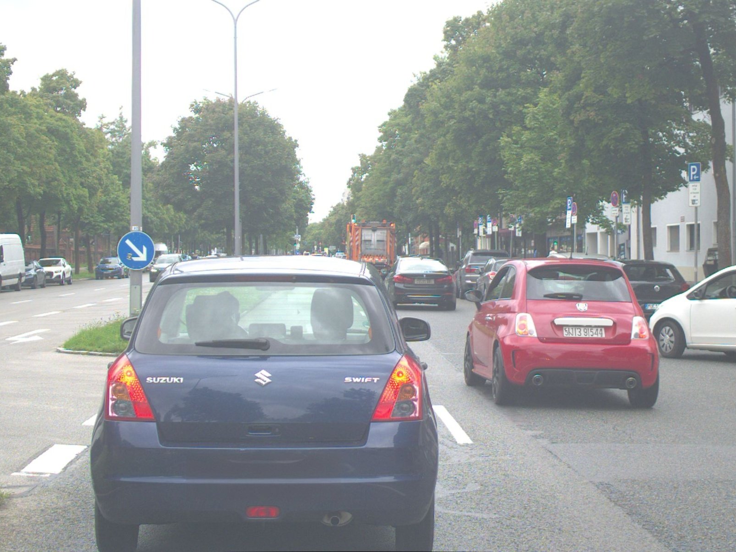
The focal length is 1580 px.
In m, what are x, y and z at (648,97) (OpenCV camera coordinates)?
(6.17, -3.89, 34.72)

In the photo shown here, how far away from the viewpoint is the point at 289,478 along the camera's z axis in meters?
7.18

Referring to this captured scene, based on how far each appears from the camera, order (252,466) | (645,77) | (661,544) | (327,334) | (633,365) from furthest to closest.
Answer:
(645,77) > (633,365) > (661,544) > (327,334) > (252,466)

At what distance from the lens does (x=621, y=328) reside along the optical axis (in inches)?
582

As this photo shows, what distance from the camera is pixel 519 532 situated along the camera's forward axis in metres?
8.71

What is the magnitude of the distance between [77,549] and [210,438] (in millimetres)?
832

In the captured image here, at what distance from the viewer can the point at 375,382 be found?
7.23 m

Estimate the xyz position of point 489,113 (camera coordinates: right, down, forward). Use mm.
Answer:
(4401, -5843, 57189)

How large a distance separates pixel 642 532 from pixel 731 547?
548 millimetres

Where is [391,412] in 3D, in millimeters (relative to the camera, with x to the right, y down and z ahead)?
(106, 623, 7221)

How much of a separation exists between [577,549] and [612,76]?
26646 mm

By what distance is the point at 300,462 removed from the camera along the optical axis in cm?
711

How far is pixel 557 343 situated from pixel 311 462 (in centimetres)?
768

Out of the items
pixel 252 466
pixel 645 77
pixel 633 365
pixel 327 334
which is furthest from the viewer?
pixel 645 77

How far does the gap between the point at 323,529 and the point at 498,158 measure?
55.5 meters

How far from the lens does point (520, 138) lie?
5206 centimetres

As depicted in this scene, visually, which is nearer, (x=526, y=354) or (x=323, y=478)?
(x=323, y=478)

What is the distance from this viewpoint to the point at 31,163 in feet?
248

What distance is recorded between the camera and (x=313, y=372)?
719 centimetres

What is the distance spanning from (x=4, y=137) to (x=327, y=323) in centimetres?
6589

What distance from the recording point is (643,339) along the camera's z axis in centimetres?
1467

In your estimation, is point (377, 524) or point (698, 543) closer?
point (377, 524)

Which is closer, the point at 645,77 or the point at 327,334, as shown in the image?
the point at 327,334
